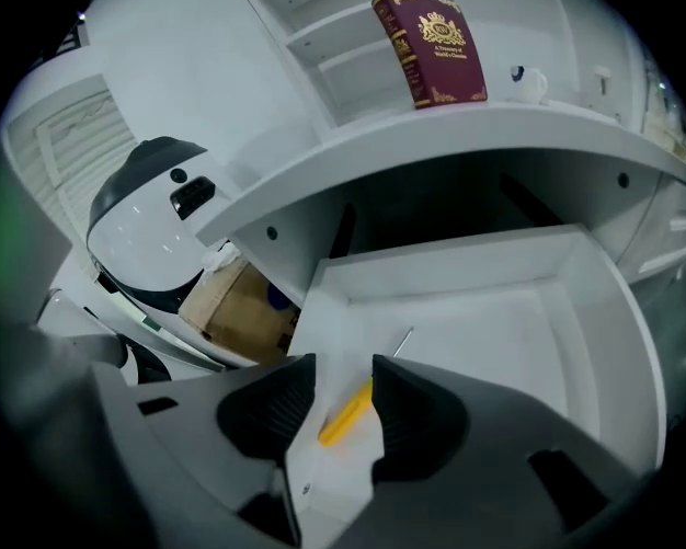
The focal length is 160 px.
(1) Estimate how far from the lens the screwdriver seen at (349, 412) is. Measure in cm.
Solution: 14.6 cm
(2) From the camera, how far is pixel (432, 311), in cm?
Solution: 18.5 cm
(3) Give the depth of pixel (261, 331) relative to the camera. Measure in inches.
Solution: 10.2 in
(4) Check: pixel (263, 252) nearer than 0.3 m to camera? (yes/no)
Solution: yes
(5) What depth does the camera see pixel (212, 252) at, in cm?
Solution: 24.6 cm
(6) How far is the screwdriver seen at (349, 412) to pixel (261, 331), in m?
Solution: 0.192 m
